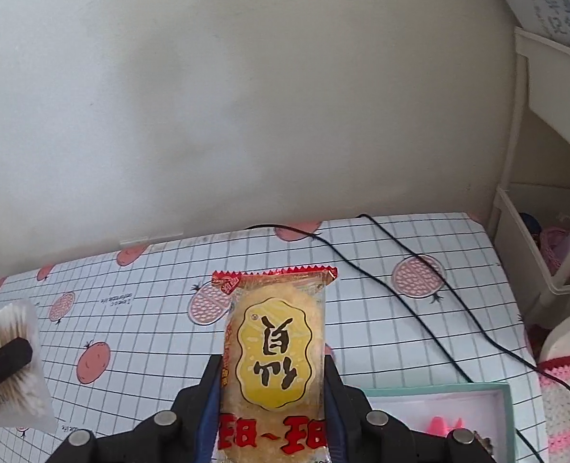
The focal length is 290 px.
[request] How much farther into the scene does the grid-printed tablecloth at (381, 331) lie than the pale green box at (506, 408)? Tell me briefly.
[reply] by 11.2 centimetres
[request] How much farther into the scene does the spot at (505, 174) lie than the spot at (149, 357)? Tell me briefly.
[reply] by 6.8 centimetres
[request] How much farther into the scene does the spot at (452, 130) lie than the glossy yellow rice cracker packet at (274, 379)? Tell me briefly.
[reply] by 28.0 centimetres
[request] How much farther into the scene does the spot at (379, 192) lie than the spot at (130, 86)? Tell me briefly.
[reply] by 11.4 centimetres
